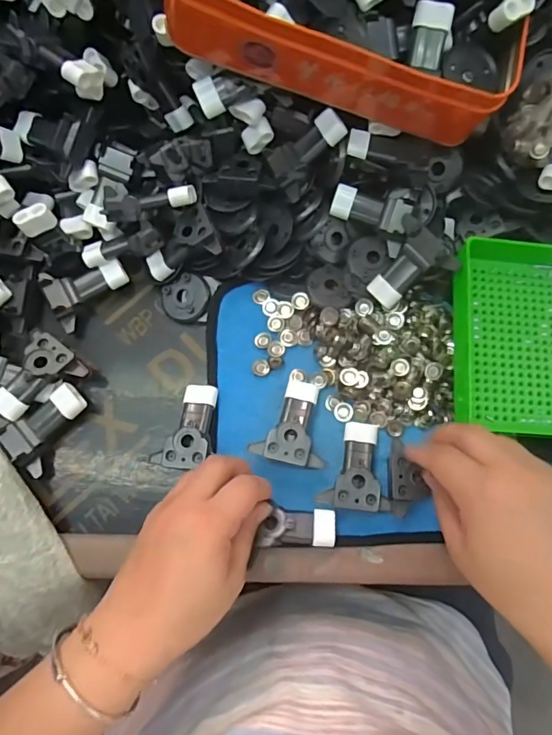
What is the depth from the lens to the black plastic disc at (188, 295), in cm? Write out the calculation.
Opposite edges: (185, 272), (185, 324)
Actual size parallel to the image plane: about 4.3 cm
Size in the image = 324 - 272 = 52 px
Focal length: about 470 px
Depth = focal length * actual size / size in the image = 470 * 4.3 / 52 = 38.9 cm
